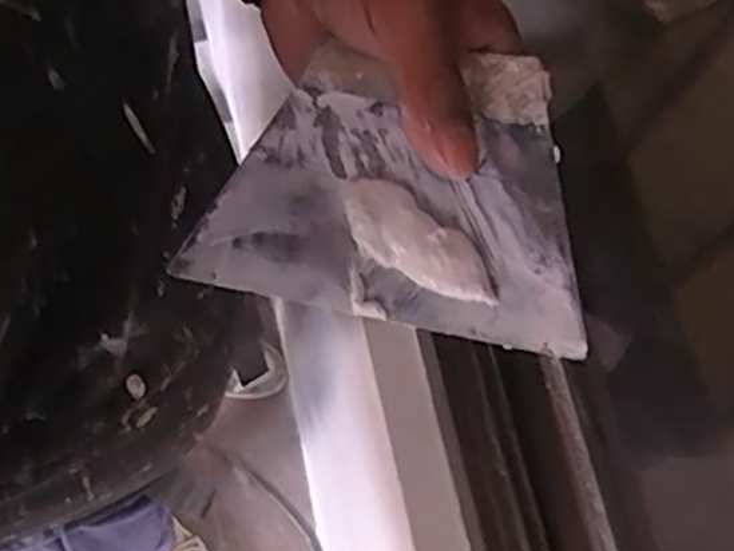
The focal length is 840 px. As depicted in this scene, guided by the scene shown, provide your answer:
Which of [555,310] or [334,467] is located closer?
[555,310]

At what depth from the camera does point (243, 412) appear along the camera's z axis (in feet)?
4.705

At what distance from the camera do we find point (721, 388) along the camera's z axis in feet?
2.043

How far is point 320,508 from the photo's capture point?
1.408m

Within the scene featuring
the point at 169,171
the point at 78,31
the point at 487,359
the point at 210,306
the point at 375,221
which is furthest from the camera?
the point at 487,359

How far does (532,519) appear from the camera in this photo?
443 mm

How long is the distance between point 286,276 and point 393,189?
0.158 ft

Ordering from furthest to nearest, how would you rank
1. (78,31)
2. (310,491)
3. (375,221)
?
(310,491) > (375,221) > (78,31)

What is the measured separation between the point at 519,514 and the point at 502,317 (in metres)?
0.199

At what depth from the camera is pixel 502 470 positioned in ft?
1.484

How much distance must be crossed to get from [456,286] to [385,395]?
243mm

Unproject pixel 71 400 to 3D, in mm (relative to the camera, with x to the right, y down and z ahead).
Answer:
(-120, 51, 331)

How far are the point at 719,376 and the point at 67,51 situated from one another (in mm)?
517

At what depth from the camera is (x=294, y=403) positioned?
1.454 metres

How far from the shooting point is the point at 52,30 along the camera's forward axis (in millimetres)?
248

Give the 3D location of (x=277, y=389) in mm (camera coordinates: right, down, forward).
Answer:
(-156, 199, 1447)

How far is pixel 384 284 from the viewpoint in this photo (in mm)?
292

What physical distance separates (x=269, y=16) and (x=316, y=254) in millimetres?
106

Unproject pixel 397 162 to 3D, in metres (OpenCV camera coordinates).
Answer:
(0.011, -0.040, 0.304)

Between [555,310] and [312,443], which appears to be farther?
[312,443]

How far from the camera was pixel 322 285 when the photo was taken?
0.294 meters

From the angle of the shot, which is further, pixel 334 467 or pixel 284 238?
pixel 334 467

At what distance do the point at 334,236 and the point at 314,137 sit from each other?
0.039m
